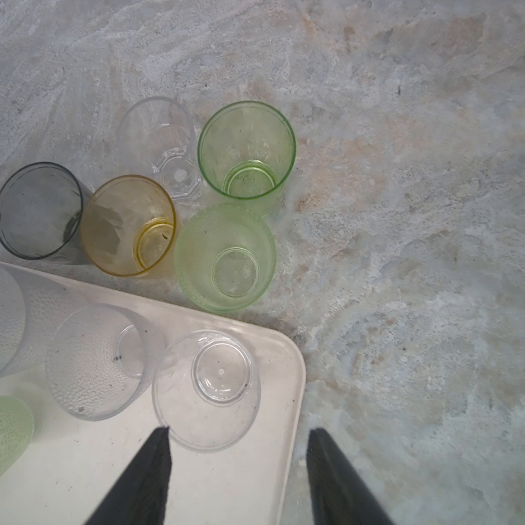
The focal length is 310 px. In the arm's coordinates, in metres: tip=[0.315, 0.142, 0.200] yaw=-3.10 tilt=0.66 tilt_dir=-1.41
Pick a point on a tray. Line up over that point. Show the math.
Tray: pixel (227, 488)
Spot straight below the gripper: (255, 371)
Gap right in the picture ~ -0.025 m
Gap up in the picture ~ -0.092 m
Picture right, in the arm's axes = (cos(yaw), sin(yaw)) = (cos(-3.10), sin(-3.10)) = (-0.999, -0.042)
Picture up, in the arm's axes = (-sin(yaw), cos(yaw)) = (0.042, -0.999)
Move = gap right * picture right + gap up * picture up = -0.025 * (-0.999, -0.042) + (-0.092) * (0.042, -0.999) = (0.021, 0.093) m
Goal = tip + move = (0.315, 0.142) + (0.021, 0.093) = (0.336, 0.235) m
Length of the move = sqrt(0.021**2 + 0.093**2) = 0.095 m
Lined up already (within 0.02 m)? 0.095 >= 0.02, so no
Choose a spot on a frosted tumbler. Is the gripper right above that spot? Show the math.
Frosted tumbler: pixel (106, 348)
Spot straight below the gripper: (255, 371)
Gap right in the picture ~ -0.099 m
Gap up in the picture ~ 0.022 m
Picture right, in the arm's axes = (cos(yaw), sin(yaw)) = (cos(-3.10), sin(-3.10)) = (-0.999, -0.042)
Picture up, in the arm's axes = (-sin(yaw), cos(yaw)) = (0.042, -0.999)
Move = gap right * picture right + gap up * picture up = -0.099 * (-0.999, -0.042) + 0.022 * (0.042, -0.999) = (0.100, -0.018) m
Goal = tip + move = (0.315, 0.142) + (0.100, -0.018) = (0.415, 0.124) m
Length of the move = sqrt(0.100**2 + (-0.018)**2) = 0.102 m
Lined up (within 0.02 m)? 0.102 >= 0.02, so no
